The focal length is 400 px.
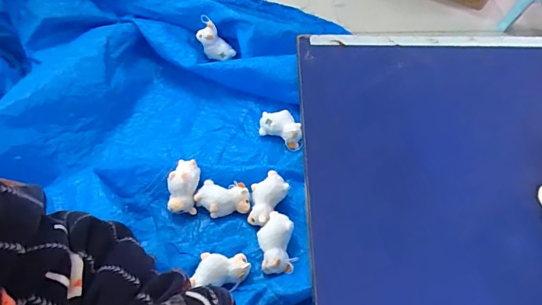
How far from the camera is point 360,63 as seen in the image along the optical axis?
1.524ft

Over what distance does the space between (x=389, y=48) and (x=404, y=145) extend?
0.141 m

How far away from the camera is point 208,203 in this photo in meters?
0.897

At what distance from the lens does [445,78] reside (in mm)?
457

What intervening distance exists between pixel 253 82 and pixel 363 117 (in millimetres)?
709

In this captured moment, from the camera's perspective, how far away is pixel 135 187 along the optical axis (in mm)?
917

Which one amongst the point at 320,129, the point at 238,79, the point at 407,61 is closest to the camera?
the point at 320,129

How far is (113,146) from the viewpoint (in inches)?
39.14

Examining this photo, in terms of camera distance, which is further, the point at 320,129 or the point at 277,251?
the point at 277,251

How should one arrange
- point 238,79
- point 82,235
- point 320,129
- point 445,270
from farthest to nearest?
1. point 238,79
2. point 320,129
3. point 445,270
4. point 82,235

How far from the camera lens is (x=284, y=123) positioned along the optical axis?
1037 millimetres

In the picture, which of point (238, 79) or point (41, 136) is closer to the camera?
point (41, 136)

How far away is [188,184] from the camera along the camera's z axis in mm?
905

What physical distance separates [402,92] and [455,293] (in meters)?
0.213

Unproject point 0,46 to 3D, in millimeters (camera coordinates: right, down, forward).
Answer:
(-724, -283, 1054)

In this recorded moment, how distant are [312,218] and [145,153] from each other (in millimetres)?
740

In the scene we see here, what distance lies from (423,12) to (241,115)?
36.64 inches

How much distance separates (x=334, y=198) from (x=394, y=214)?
0.186 feet

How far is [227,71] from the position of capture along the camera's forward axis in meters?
1.088

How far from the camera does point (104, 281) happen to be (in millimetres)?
278

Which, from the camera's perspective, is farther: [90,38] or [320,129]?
[90,38]

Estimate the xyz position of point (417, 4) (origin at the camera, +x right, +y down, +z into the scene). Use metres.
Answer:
(0.576, -0.580, 1.565)

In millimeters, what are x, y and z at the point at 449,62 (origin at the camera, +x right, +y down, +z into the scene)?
(211, -107, 475)
